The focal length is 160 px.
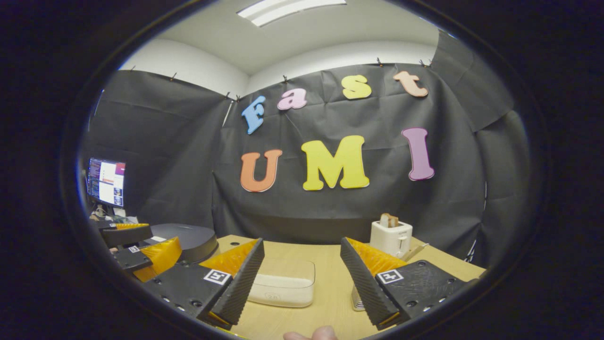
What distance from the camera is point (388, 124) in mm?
689

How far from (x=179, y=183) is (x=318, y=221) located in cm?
101.5

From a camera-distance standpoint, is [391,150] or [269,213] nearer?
[391,150]

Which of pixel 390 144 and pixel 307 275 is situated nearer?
pixel 307 275

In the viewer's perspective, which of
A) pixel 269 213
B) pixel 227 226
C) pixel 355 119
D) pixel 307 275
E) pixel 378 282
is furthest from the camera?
pixel 227 226

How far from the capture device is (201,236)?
0.333 metres

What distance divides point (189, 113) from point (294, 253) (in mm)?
1412

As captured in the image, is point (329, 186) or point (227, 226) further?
point (227, 226)

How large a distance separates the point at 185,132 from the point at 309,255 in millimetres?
1295

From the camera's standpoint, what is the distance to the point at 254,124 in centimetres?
110.9

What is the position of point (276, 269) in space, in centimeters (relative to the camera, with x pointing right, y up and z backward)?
(-8.4, -35.2, -48.0)

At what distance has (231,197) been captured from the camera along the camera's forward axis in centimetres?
103.2

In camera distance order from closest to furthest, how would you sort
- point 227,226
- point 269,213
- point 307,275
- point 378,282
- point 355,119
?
1. point 378,282
2. point 307,275
3. point 355,119
4. point 269,213
5. point 227,226

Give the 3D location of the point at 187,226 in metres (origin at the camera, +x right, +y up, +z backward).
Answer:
(-0.371, -0.159, -0.392)

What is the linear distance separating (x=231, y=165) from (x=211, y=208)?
0.417 metres

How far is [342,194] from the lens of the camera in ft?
2.532

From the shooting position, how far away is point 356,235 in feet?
2.418

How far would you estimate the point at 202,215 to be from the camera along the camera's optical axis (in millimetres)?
1002

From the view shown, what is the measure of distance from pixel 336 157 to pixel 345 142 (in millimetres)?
108

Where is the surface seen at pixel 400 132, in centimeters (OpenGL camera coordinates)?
(53.3, 31.1, -65.4)

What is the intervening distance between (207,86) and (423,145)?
2.013 metres

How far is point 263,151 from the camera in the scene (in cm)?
103.1

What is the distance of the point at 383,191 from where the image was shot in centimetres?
68.1
